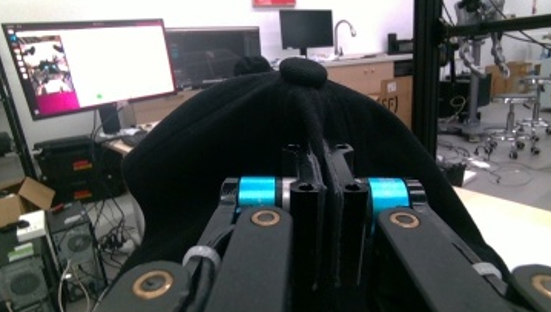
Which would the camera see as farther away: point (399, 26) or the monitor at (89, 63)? point (399, 26)
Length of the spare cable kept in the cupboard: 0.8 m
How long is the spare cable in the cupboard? 0.8 m
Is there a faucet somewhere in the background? Yes, there is a curved faucet by the counter at the back.
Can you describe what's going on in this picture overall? A gripper with black arms and shiny blue parts is up close to a black cap, seen from a camera mounted behind the jaws. Behind it is a cluttered lab or workshop with computer screens, cables, stools and other equipment.
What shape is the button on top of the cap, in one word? Round
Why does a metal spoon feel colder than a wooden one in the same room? Metal conducts heat away from your hand faster than wood does.
